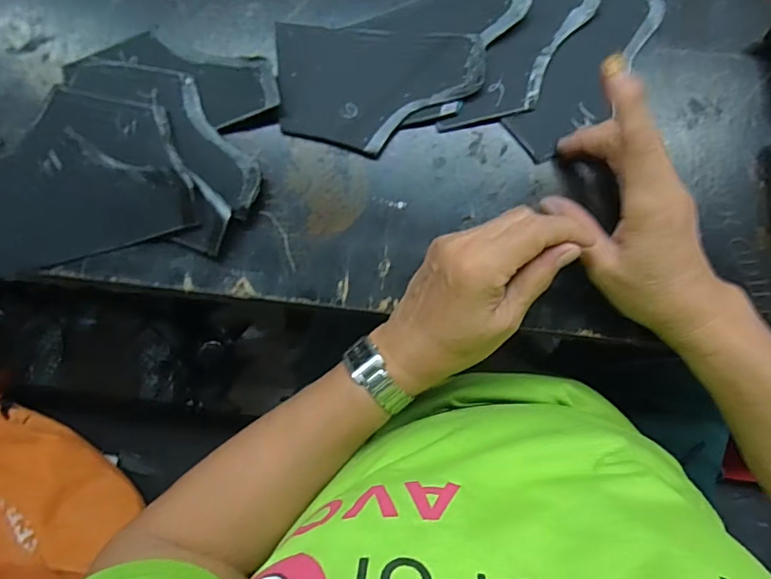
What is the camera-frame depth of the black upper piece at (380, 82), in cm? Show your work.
Edge pixels: (277, 72), (482, 86)
Physical size parallel to the image plane ≈ 13.9 cm
Size in the image = √((482 - 277)² + (86 - 72)²) = 205 px
Focal length ≈ 500 px
Depth = focal length × physical size / size in the image = 500 × 13.9 / 205 = 33.9 cm
